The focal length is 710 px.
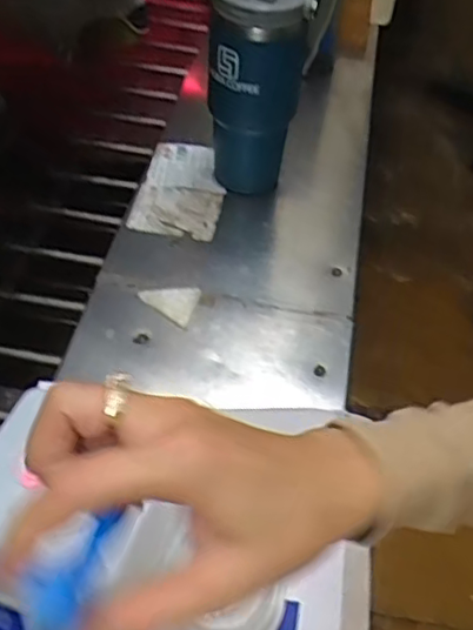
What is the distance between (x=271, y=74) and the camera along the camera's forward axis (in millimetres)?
626

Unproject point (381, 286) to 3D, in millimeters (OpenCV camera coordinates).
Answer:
(351, -70, 1699)

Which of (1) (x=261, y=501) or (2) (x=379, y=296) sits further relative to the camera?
(2) (x=379, y=296)

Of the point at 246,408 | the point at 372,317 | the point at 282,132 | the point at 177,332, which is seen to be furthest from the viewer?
the point at 372,317

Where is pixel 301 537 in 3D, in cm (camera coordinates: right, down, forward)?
(2.5, 8.5, 27.5)

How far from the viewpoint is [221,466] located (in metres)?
0.259

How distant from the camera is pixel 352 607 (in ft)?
1.486

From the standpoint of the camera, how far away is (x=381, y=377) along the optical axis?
5.371 feet

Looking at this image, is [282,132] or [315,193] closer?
[282,132]

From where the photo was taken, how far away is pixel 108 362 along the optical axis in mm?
612

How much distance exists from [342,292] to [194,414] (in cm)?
41.5

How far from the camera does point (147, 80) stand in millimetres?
986

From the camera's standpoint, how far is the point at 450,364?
164.4 centimetres

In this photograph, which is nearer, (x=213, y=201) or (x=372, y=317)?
(x=213, y=201)

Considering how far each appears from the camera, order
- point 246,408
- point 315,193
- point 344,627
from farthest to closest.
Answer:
1. point 315,193
2. point 246,408
3. point 344,627

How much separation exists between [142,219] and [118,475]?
487mm

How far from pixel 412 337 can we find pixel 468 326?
5.69 inches

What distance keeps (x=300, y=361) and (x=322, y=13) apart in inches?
18.70

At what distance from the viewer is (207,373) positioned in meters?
0.593

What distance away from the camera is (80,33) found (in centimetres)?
97.5

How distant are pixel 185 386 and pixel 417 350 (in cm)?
115.6

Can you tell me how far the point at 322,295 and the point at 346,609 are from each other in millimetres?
287

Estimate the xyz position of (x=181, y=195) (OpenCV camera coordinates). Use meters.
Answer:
(-0.057, -0.125, 0.739)
